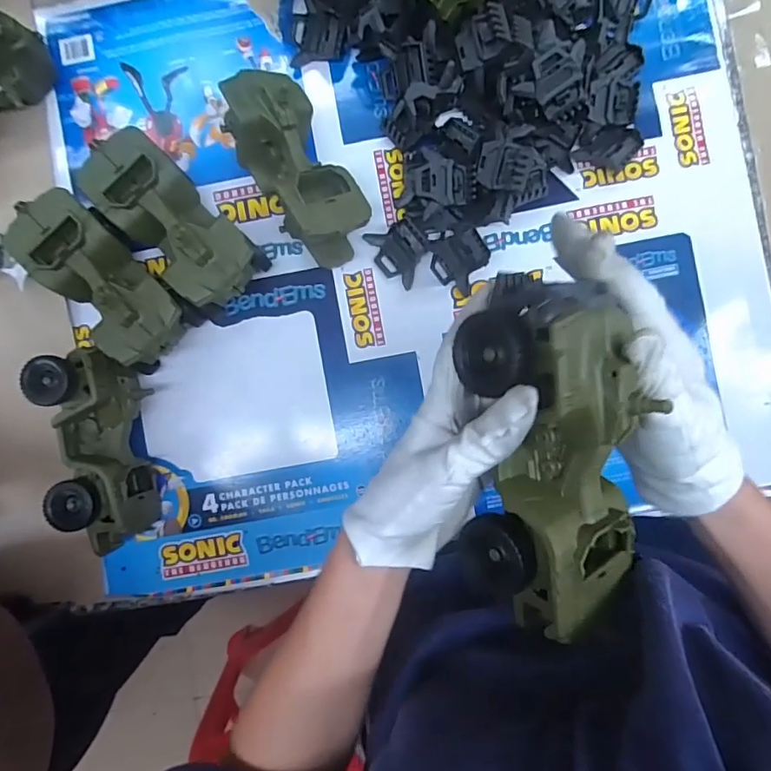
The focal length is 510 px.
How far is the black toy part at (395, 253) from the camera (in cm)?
50.2
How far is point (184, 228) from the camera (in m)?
0.448
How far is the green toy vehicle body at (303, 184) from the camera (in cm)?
48.4
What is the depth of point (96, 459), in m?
0.445
